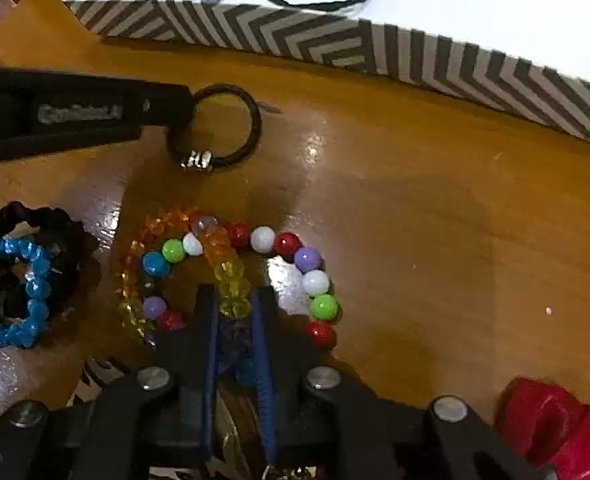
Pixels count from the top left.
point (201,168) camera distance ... 17 centimeters
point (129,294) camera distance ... 15 centimeters
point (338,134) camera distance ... 17 centimeters
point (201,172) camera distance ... 17 centimeters
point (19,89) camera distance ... 6 centimeters
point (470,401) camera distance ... 13 centimeters
